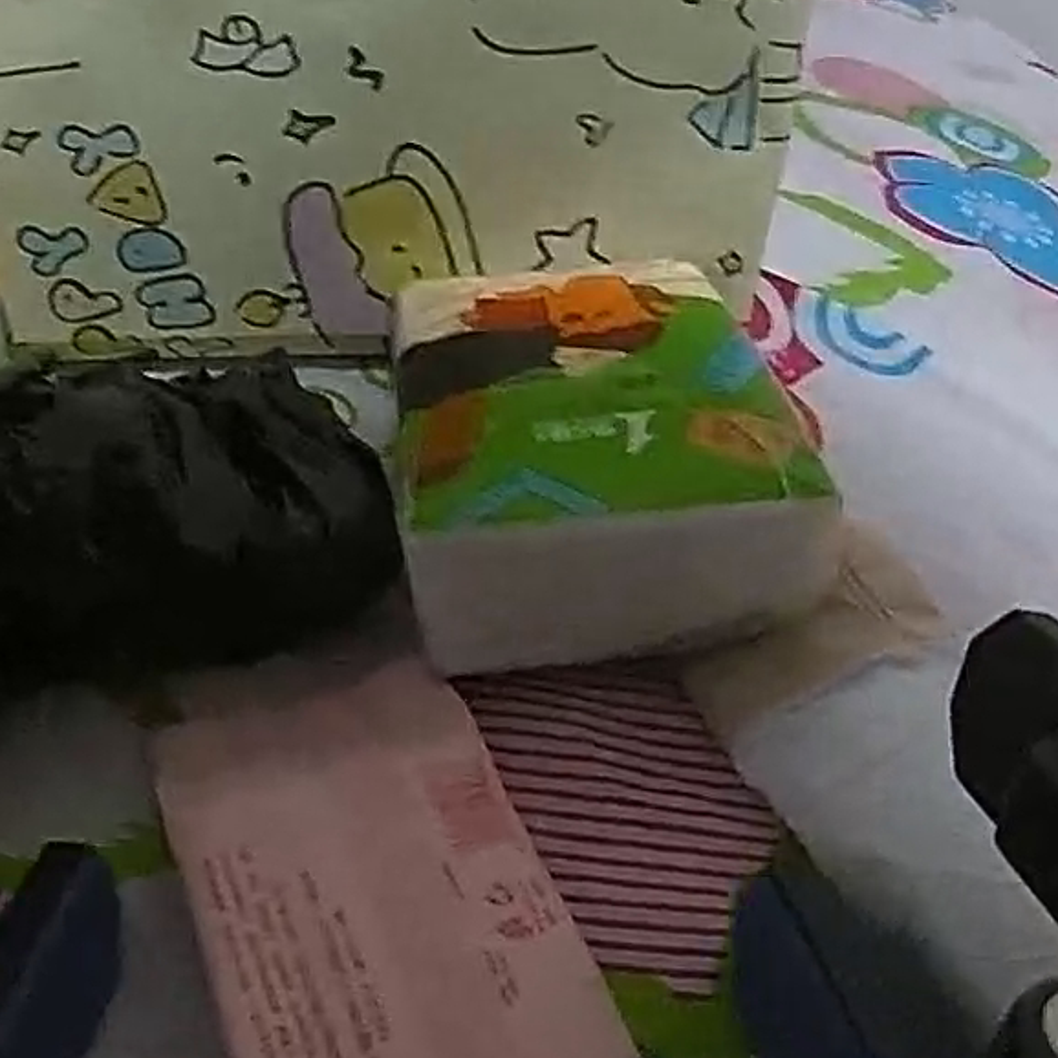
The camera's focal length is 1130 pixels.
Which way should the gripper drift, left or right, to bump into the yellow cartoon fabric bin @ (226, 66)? left
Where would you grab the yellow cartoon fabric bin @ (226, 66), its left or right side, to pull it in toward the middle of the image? right
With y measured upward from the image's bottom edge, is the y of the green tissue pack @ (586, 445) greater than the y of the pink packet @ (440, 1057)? yes
